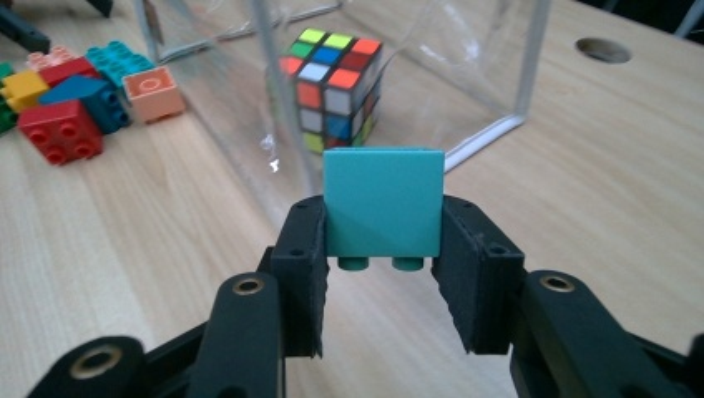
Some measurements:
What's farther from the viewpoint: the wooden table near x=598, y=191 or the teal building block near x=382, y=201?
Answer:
The wooden table is further away.
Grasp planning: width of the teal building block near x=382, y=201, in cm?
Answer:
Close to 3.0 cm.
